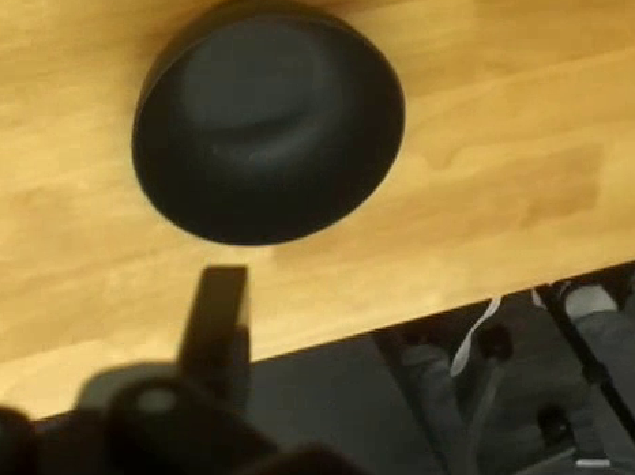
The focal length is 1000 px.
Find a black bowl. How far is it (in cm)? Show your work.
Position in the image: (269, 124)
Endpoints: (145, 85), (390, 167)
Size in pixels = √((390 - 145)² + (167 - 85)²) = 258 px
Real size ≈ 16.4 cm
Depth = focal length · real size / size in pixels = 1000 · 16.4 / 258 = 63.6 cm
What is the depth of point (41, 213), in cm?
68.0
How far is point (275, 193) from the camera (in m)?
0.675
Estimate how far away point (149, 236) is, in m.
0.716
